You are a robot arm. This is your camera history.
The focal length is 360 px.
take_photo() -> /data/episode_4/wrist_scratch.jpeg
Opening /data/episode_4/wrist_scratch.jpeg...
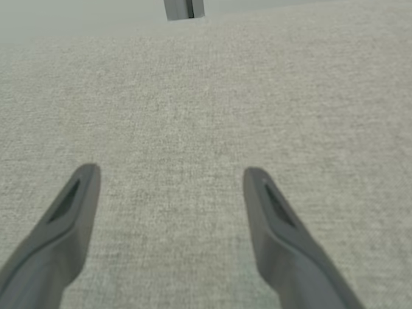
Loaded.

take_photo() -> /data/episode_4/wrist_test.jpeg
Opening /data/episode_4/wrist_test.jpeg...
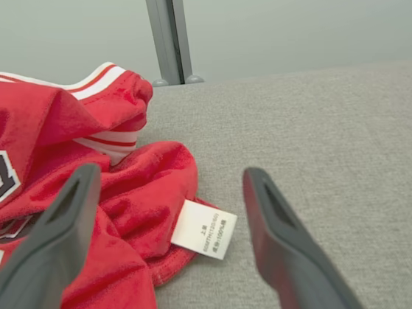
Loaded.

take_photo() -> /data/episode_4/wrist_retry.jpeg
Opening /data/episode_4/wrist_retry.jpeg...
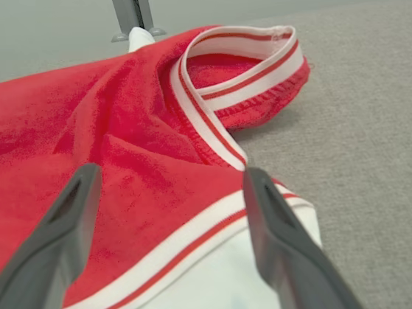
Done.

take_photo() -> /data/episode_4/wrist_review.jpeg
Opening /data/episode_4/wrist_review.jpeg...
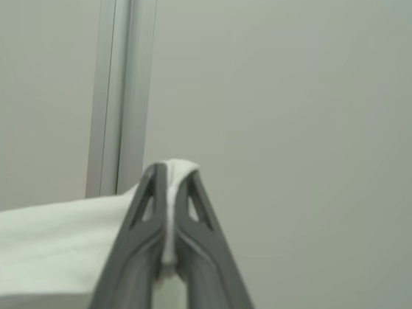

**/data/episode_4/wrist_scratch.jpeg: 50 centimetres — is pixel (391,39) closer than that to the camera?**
yes

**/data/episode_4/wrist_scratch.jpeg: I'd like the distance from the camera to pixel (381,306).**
10.6 centimetres

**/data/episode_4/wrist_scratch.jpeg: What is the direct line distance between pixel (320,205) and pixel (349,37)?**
14.6 centimetres

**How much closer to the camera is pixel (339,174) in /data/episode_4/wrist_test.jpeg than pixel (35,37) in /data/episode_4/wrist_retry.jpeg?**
41.7 centimetres

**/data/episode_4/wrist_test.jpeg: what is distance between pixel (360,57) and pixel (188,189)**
59.6 centimetres

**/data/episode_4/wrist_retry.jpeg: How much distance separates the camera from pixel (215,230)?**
16.2 centimetres

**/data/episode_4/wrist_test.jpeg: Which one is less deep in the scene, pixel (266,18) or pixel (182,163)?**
pixel (182,163)

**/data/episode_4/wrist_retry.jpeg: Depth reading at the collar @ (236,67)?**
22.8 centimetres

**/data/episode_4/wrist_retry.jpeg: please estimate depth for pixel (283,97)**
22.1 centimetres

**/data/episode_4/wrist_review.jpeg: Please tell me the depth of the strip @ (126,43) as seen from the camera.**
45.0 centimetres

